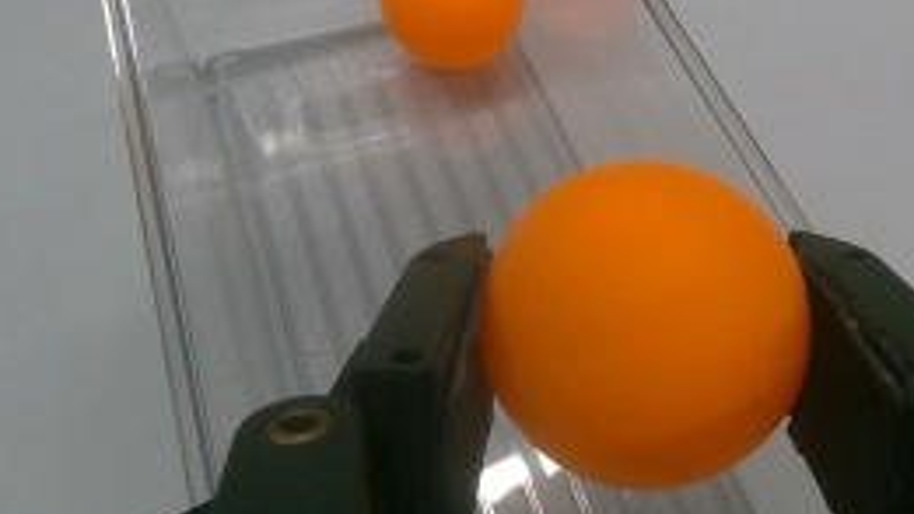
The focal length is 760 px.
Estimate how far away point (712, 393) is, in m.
0.07
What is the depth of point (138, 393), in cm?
17.8
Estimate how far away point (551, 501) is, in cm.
17.3
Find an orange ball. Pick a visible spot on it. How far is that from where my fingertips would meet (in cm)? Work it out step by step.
Where the fingertips would meet: at (629, 299), depth ≈ 11.4 cm
Orange ball: at (649, 309), depth ≈ 6.9 cm
Ahead = object depth - fingertip depth = 6.9 - 11.4 = -4.5 cm
Right of the fingertips ≈ -0.2 cm
Down from the fingertips ≈ -0.2 cm
Distance = √(ahead² + right² + down²) = √((-4.5)² + (-0.2)² + (-0.2)²) = 4.5 cm
